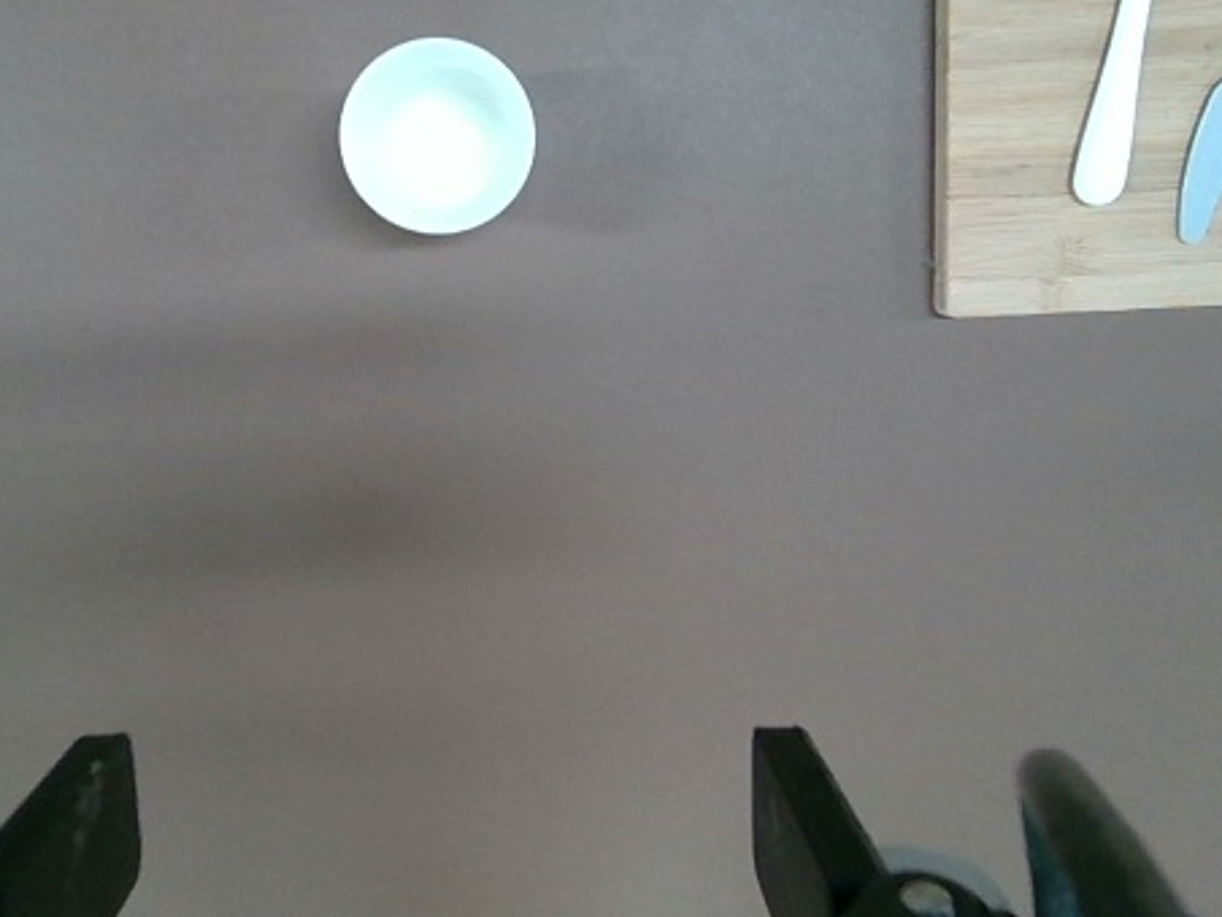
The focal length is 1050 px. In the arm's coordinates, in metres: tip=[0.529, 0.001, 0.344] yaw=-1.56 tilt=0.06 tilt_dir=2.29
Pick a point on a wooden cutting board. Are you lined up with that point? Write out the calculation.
Wooden cutting board: pixel (1044, 36)
Spot straight below the gripper: (517, 374)
Error right in the picture ≈ 0.236 m
Error up in the picture ≈ 0.153 m
Picture right, in the arm's axes = (cos(yaw), sin(yaw)) = (cos(-1.56), sin(-1.56)) = (0.011, -1.000)
Picture up, in the arm's axes = (-sin(yaw), cos(yaw)) = (1.000, 0.011)
Move = error right × picture right + error up × picture up = 0.236 × (0.011, -1.000) + 0.153 × (1.000, 0.011) = (0.156, -0.234) m
New position = tip + move = (0.529, 0.001) + (0.156, -0.234) = (0.685, -0.233) m
Distance to move = √(0.156² + (-0.234)²) = 0.281 m
Lined up (within 0.02 m)? 0.281 ≥ 0.02, so no
